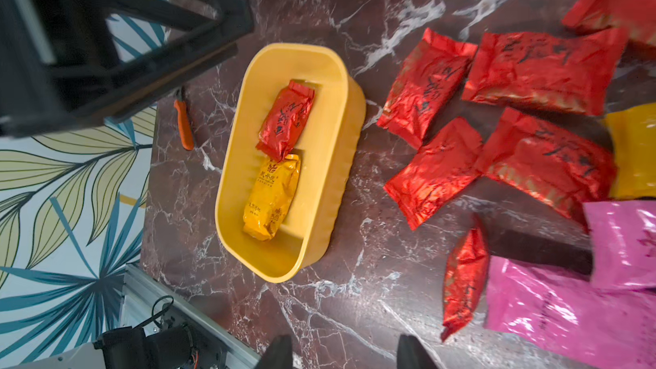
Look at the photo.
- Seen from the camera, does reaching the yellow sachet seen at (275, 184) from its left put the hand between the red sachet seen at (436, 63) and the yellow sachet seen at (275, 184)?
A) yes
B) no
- B
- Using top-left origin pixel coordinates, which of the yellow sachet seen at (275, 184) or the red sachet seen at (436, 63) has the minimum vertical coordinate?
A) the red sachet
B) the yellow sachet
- A
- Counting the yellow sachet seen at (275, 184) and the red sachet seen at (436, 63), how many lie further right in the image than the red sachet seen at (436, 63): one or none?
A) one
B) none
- B
